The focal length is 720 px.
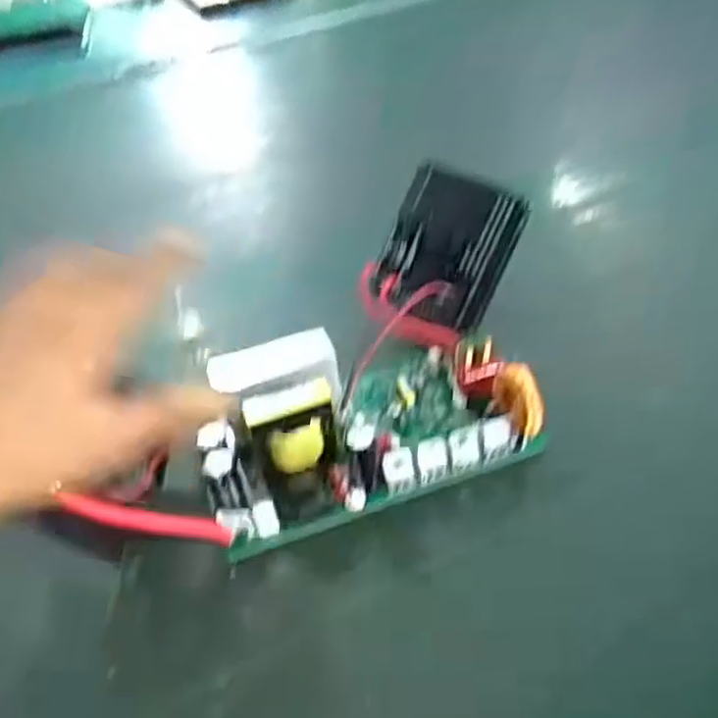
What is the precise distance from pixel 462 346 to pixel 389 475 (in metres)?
0.097

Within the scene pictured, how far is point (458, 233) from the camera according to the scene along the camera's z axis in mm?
490

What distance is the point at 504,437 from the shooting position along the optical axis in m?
0.402

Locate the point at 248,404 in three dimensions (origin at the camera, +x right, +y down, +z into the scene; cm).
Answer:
(-5.8, 2.4, 37.8)

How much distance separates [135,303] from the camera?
31.7 cm

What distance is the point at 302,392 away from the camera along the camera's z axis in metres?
0.381

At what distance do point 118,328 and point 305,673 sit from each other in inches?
6.92

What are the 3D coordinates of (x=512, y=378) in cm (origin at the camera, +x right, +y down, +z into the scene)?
(8.5, 1.1, 39.7)

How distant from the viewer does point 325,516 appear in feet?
1.272

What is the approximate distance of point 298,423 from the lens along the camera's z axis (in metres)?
0.380

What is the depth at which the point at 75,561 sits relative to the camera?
38.2 centimetres

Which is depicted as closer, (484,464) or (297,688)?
(297,688)

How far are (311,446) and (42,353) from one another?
155 mm

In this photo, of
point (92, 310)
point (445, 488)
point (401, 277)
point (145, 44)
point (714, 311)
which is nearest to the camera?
point (92, 310)

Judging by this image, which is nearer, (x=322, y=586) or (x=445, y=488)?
(x=322, y=586)

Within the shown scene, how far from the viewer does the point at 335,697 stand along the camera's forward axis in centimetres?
32.2

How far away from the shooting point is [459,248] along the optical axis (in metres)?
0.489

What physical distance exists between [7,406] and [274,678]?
0.168 meters

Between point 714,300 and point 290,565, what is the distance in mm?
1036

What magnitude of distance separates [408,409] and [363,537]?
0.084 m

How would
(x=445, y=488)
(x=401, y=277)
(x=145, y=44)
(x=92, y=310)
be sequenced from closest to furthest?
(x=92, y=310) < (x=445, y=488) < (x=401, y=277) < (x=145, y=44)

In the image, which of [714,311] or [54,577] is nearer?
[54,577]

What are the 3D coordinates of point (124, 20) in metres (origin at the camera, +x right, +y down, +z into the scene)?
(-0.312, -0.450, 0.956)
